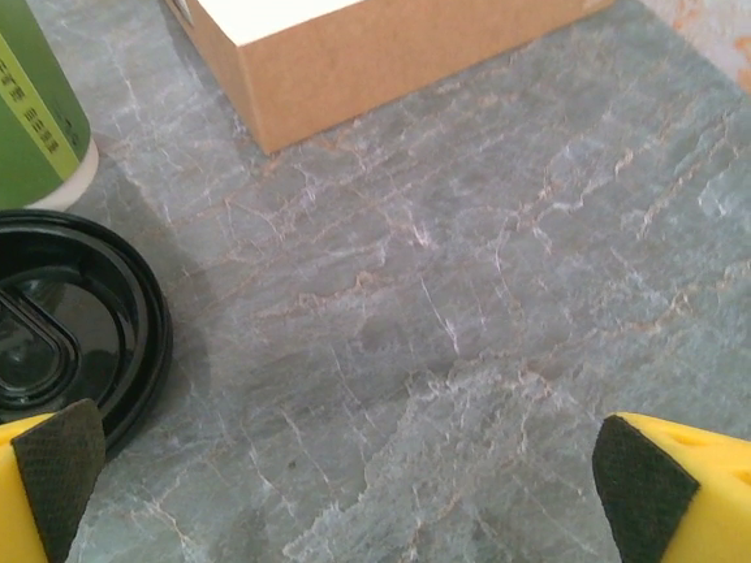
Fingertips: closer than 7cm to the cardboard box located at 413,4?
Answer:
No
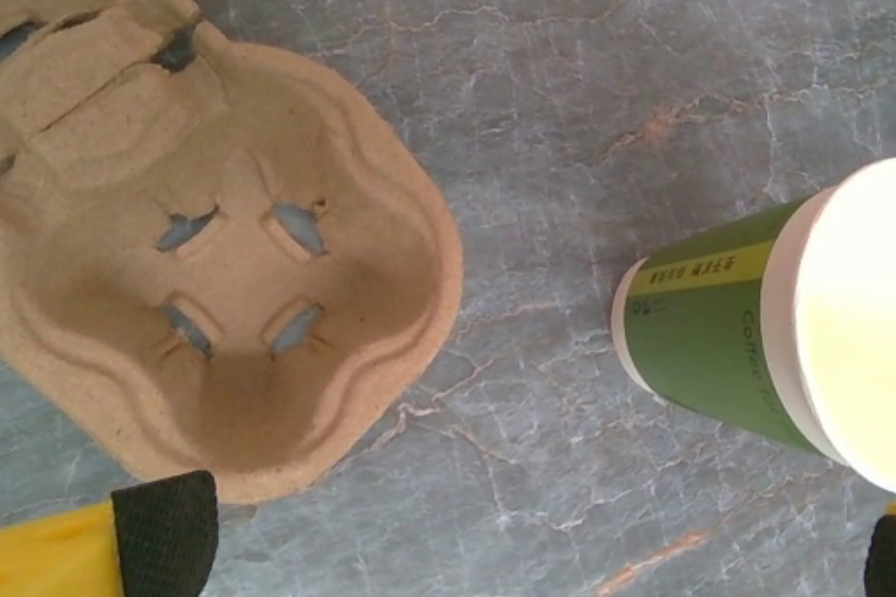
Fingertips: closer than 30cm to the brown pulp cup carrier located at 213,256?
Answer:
Yes
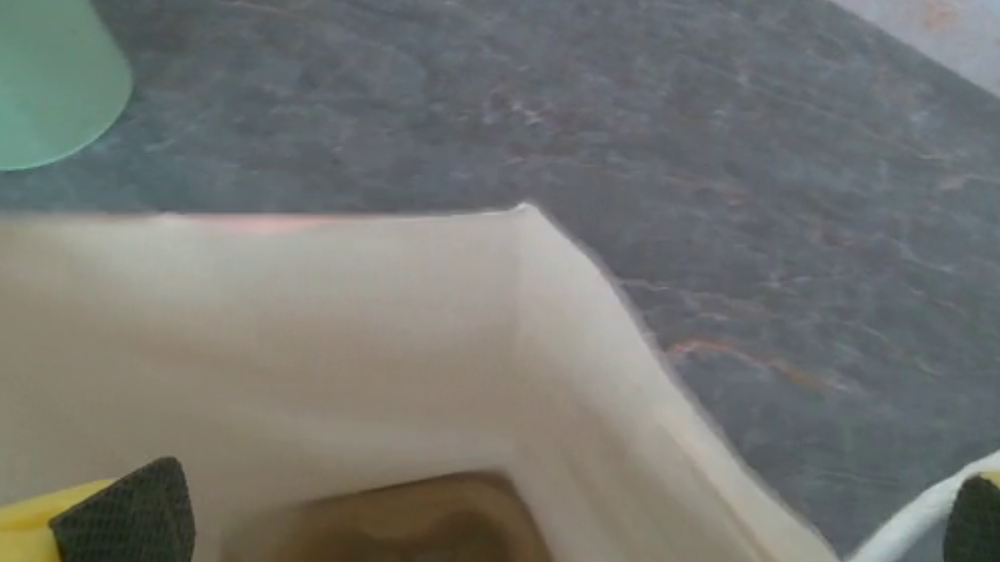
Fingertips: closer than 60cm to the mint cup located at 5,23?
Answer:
Yes
